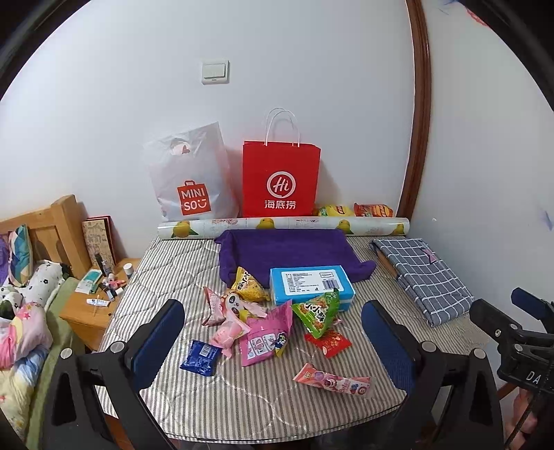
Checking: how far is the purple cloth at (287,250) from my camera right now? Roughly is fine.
~587mm.

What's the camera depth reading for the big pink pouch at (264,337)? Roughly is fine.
~298mm.

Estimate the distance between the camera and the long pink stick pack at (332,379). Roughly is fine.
~257mm.

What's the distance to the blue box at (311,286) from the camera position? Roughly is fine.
~391mm.

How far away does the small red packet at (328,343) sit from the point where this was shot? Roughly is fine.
~312mm.

